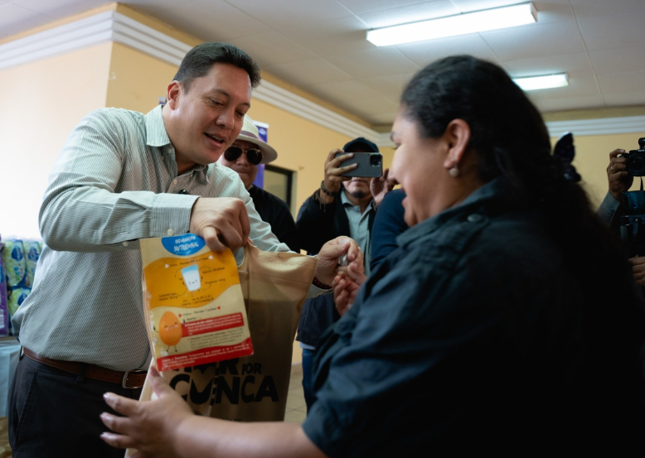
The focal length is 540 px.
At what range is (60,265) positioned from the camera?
1.31 meters

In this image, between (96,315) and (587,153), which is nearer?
(96,315)

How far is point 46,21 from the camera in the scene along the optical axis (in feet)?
14.5

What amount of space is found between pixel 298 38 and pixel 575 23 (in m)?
2.20

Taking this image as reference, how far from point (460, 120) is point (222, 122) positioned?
0.77m

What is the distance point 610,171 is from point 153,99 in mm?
3344

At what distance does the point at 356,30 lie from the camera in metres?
4.46

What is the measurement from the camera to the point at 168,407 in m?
0.87

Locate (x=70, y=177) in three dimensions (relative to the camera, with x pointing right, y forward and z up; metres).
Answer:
(-0.53, 1.12, 0.11)

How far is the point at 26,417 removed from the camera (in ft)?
4.17

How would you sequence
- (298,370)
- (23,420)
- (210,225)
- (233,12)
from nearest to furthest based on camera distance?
(210,225), (23,420), (233,12), (298,370)

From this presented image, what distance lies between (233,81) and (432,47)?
3764 mm

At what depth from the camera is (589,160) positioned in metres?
6.56

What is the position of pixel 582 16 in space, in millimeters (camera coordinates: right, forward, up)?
(1939, 4086, 1590)

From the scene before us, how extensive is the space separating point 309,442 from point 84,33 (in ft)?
14.1

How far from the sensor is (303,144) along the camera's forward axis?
626cm

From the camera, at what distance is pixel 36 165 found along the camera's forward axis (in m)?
4.42

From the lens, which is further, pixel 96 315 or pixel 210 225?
pixel 96 315

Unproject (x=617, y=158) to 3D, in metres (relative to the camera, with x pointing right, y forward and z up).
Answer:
(1.27, 2.36, 0.30)

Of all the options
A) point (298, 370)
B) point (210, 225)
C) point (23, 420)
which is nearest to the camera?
point (210, 225)

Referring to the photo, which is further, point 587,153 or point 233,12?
point 587,153

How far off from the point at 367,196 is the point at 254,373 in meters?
1.82

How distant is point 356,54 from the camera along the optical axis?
16.5 ft
